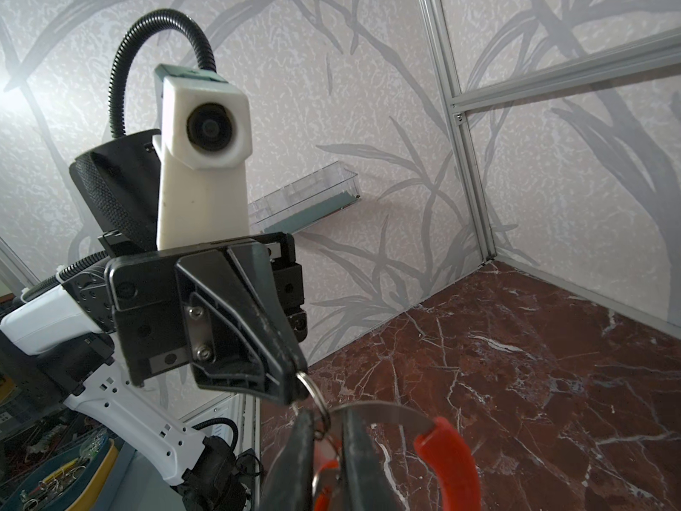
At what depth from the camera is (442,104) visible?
0.72 m

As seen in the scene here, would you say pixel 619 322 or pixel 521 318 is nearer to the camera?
pixel 619 322

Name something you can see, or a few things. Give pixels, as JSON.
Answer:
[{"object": "keyring", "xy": [448, 460]}, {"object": "thin split ring", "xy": [318, 394]}]

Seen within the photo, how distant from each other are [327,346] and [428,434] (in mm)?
757

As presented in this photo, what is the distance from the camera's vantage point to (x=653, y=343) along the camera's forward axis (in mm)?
470

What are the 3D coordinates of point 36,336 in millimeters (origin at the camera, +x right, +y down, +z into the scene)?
(-331, 82, 293)

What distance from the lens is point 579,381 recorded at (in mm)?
465

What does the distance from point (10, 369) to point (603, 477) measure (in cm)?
71.0

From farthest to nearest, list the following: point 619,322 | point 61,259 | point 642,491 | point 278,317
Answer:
point 61,259 → point 619,322 → point 642,491 → point 278,317

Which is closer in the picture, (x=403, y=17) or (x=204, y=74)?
(x=204, y=74)

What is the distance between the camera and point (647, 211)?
465mm

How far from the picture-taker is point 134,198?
183 millimetres

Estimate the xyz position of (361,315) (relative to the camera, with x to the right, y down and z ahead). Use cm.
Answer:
(5.6, 16.2, 83.1)

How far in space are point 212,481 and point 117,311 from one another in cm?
42.4

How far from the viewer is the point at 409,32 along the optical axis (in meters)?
0.65

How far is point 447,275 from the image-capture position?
866 millimetres

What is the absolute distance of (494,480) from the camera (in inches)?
15.80

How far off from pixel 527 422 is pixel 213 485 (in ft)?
1.58
